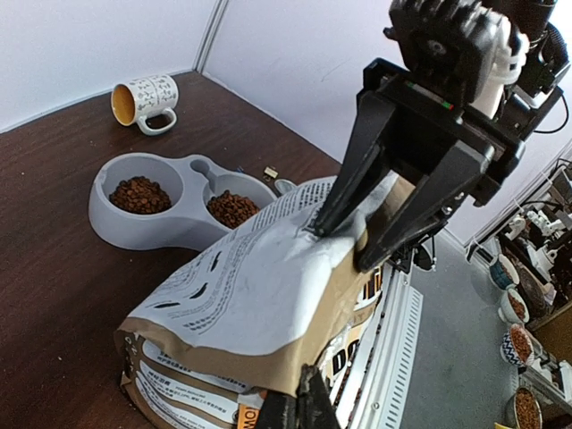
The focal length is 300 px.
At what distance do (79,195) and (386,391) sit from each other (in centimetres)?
55.2

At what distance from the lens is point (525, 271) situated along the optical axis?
52.16 inches

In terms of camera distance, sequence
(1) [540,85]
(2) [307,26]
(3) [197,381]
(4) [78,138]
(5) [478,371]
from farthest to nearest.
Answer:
(2) [307,26] → (5) [478,371] → (4) [78,138] → (1) [540,85] → (3) [197,381]

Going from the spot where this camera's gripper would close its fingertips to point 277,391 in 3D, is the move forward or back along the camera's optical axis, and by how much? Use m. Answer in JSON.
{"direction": "back", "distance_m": 0.019}

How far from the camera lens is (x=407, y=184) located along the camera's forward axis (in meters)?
0.206

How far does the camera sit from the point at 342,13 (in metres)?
0.633

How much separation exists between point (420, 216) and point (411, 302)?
47.3 centimetres

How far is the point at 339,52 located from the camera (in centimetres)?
69.1

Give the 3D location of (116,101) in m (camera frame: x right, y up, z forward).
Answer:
(-0.353, 0.244, 0.495)

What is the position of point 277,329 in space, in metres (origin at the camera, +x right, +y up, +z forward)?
(-0.005, -0.035, 0.097)

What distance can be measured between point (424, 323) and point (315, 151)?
1.626ft

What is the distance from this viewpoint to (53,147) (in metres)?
0.401

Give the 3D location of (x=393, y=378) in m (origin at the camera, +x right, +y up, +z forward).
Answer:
(0.157, -0.243, 0.413)

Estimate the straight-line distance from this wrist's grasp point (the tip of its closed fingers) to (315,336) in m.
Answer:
0.017

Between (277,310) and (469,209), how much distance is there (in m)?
0.834

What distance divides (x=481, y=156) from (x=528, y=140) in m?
0.716

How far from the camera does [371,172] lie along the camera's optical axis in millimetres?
174

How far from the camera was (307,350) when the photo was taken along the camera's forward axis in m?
0.088

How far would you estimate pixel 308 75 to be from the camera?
75.4 cm

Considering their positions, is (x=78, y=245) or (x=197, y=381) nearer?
(x=197, y=381)

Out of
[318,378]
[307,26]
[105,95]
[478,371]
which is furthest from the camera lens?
[307,26]

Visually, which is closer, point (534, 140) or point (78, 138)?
point (78, 138)

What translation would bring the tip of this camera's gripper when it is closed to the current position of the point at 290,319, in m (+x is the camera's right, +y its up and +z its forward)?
(-0.002, 0.021, 0.004)

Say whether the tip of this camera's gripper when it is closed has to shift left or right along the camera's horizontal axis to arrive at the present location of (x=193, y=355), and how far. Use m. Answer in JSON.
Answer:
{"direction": "left", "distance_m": 0.043}

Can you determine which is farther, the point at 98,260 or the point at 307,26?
the point at 307,26

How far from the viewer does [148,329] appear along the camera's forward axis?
13.3 cm

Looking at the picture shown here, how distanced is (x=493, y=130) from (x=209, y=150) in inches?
21.08
